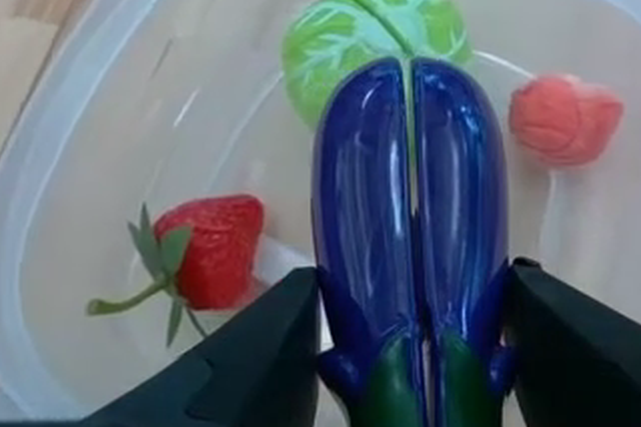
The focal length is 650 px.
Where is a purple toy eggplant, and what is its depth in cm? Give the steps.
Pixel: (411, 257)
Edges: (326, 299), (500, 293)
Span in the image = sqrt((500 - 326)^2 + (299 - 293)^2) = 174 px
Actual span: about 2.5 cm
Distance from the camera = focal length * actual span / span in the image = 650 * 2.5 / 174 = 9.3 cm
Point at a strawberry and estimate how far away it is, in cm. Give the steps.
Pixel: (197, 247)
Edges: (135, 241), (251, 285)
Span in the image = sqrt((251 - 135)^2 + (285 - 241)^2) = 124 px
Actual span: about 3.4 cm
Distance from the camera = focal length * actual span / span in the image = 650 * 3.4 / 124 = 17.8 cm
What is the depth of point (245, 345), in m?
0.075
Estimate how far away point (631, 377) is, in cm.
6.6
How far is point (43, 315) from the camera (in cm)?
20.5
